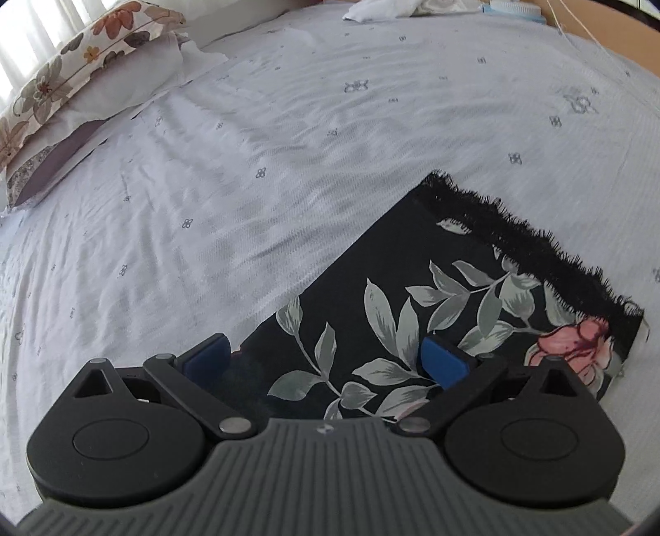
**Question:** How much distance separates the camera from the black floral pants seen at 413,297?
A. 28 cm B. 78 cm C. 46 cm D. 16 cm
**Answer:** D

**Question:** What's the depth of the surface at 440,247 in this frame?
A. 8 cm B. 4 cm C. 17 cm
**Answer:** C

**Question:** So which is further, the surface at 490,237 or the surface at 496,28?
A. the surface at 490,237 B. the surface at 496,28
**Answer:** B

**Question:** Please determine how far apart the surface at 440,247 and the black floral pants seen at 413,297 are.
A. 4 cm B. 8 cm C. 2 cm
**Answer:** A

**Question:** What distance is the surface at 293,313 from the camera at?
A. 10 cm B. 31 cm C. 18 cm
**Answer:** C

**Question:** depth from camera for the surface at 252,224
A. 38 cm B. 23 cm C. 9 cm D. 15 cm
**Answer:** B

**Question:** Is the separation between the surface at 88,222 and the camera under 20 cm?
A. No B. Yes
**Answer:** A

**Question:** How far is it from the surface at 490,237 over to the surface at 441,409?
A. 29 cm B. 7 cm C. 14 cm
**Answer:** C

